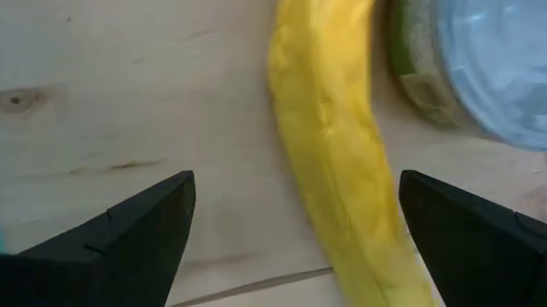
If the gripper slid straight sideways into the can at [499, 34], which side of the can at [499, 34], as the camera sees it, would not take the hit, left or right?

right

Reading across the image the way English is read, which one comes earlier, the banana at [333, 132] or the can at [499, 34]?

the banana

